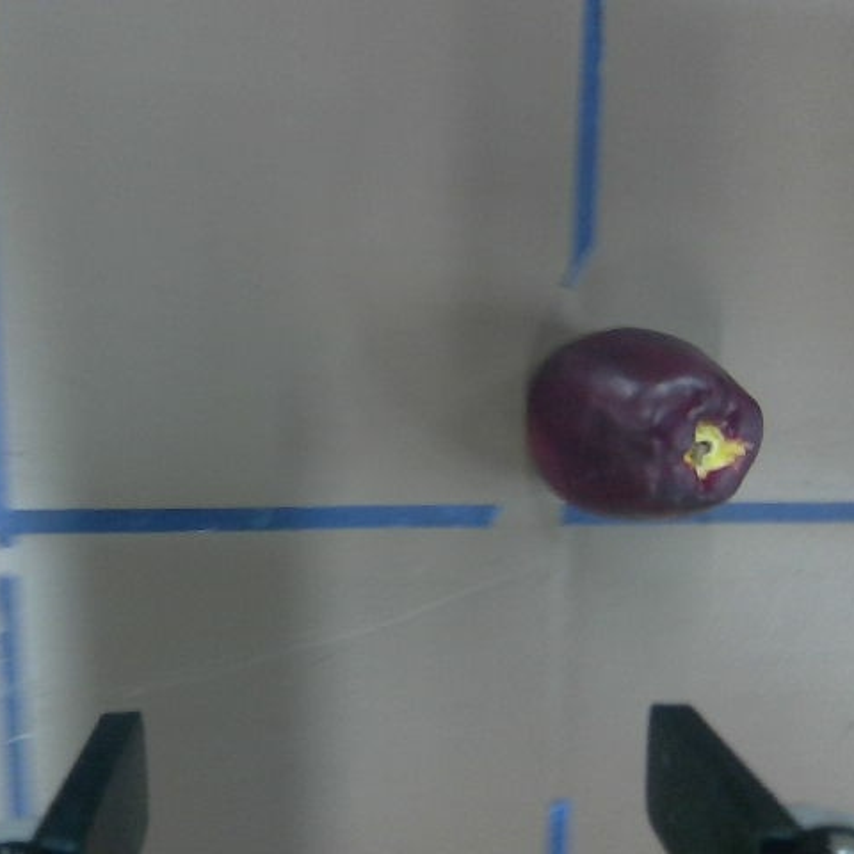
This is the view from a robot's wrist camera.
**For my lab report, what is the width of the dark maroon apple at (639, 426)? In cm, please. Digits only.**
8.5

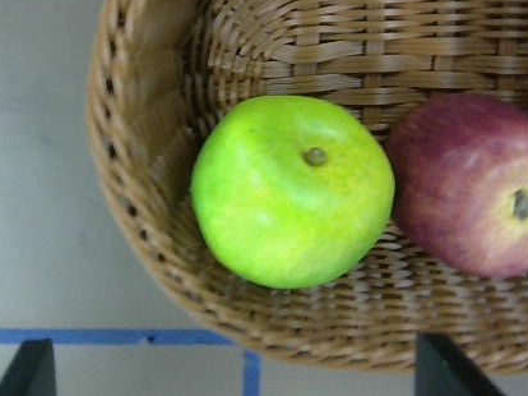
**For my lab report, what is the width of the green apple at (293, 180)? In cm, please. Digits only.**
8.1

